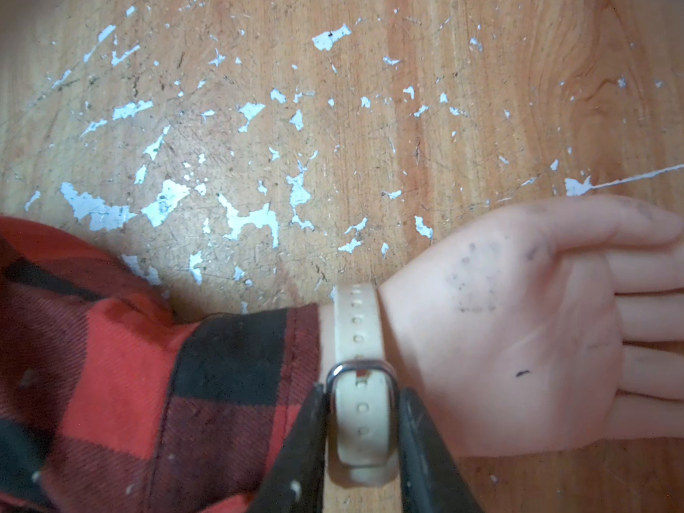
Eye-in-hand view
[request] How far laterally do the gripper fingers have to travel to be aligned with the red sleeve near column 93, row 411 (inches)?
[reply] The TCP must translate sideways to align with the red sleeve near column 93, row 411, by 3in to the left.
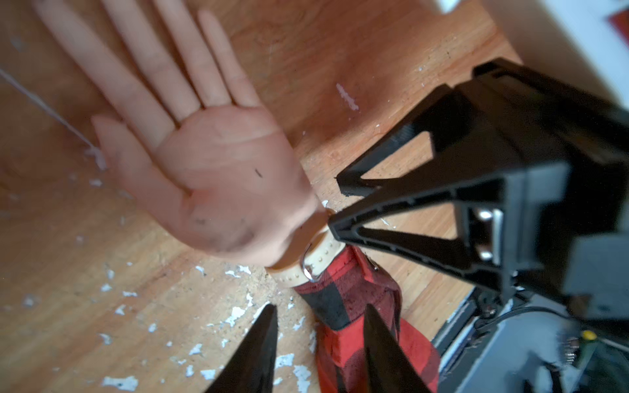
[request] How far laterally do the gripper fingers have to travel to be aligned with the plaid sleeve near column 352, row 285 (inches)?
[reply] The TCP must translate sideways to align with the plaid sleeve near column 352, row 285, by 1in to the right.
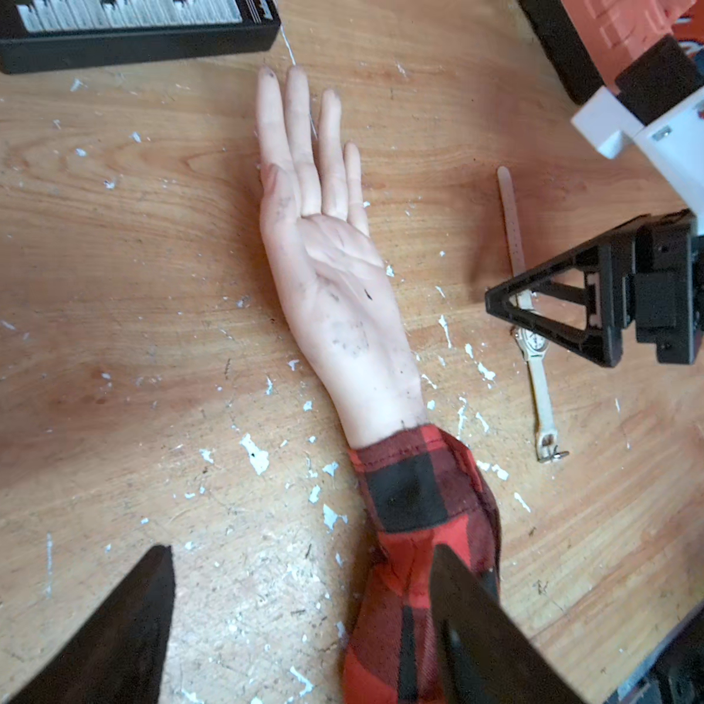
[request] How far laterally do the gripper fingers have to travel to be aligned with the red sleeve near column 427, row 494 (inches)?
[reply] The TCP must translate sideways to align with the red sleeve near column 427, row 494, by 2in to the right.
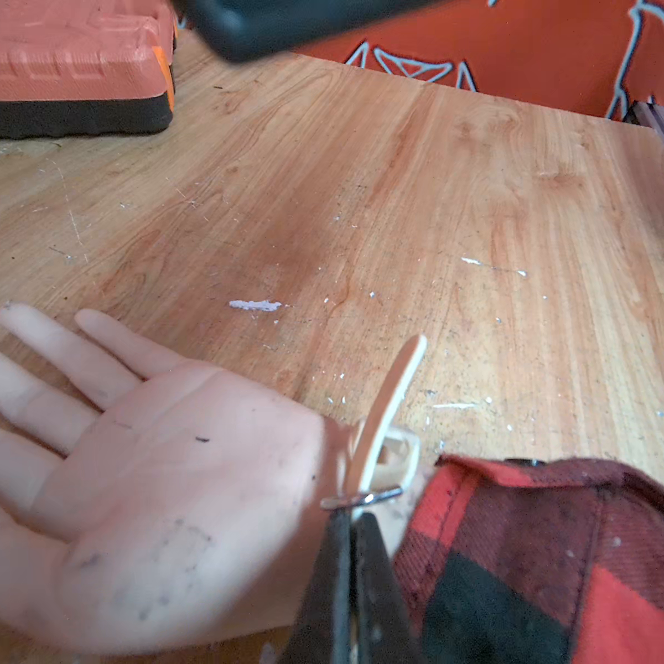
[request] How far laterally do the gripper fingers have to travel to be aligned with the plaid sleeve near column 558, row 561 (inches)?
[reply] The TCP must translate sideways to align with the plaid sleeve near column 558, row 561, by 2in to the right.
